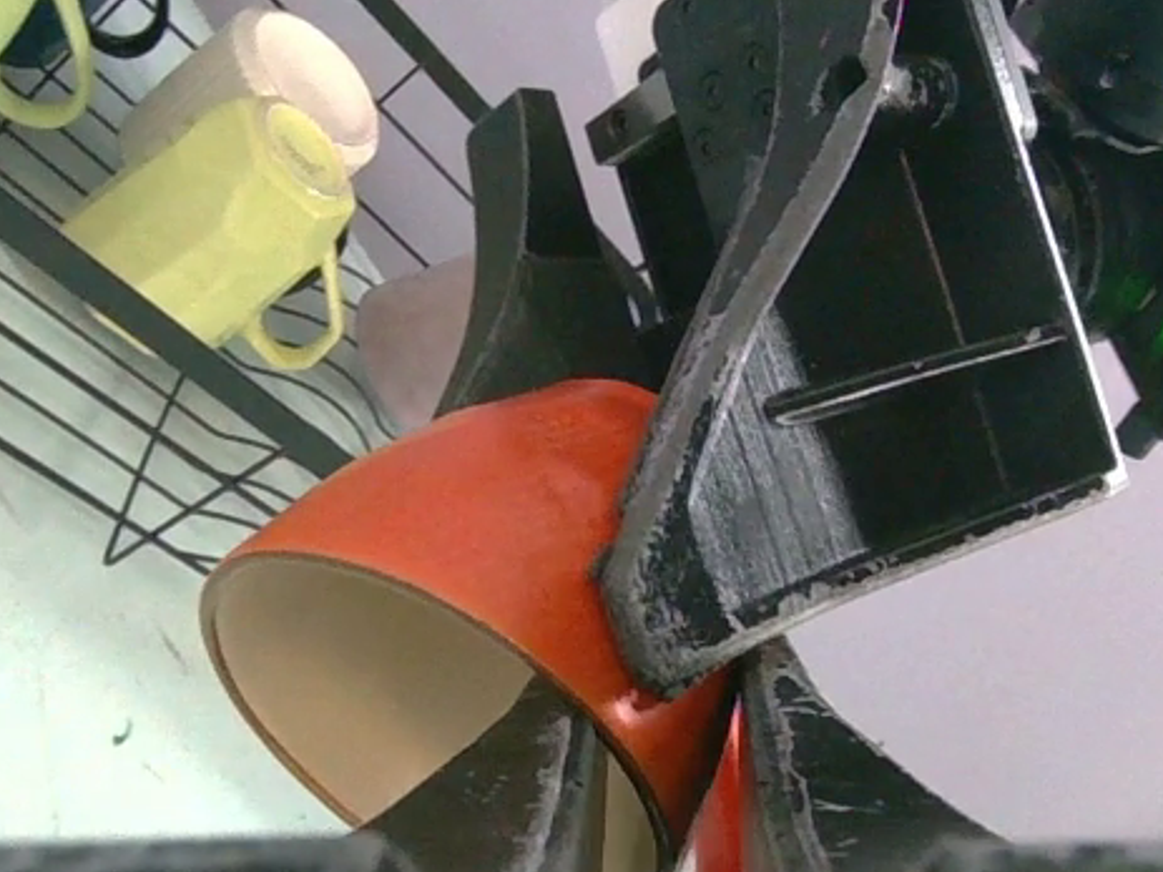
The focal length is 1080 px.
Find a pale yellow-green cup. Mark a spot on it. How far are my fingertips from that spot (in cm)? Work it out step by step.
Where the fingertips would meet: pixel (687, 641), depth ~ 14.9 cm
Pale yellow-green cup: pixel (209, 224), depth ~ 44.1 cm
Forward = object depth - fingertip depth = 44.1 - 14.9 = 29.2 cm
Right of the fingertips ~ -19.9 cm
Down from the fingertips ~ -13.6 cm
Distance = sqrt(forward**2 + right**2 + down**2) = sqrt(29.2**2 + (-19.9)**2 + (-13.6)**2) = 37.9 cm
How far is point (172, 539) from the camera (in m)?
0.474
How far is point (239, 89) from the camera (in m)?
0.482
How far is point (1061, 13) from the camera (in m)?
0.211
